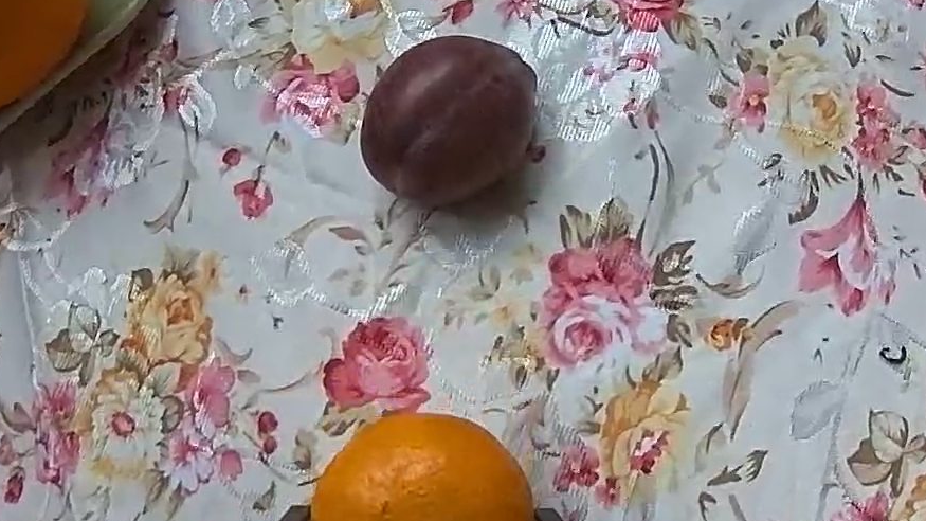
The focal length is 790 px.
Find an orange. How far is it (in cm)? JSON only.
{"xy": [422, 510], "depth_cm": 12.1}
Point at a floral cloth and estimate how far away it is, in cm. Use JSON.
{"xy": [870, 257], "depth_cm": 16.7}
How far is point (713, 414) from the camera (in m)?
0.168
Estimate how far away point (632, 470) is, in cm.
17.0
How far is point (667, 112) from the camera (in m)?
0.175
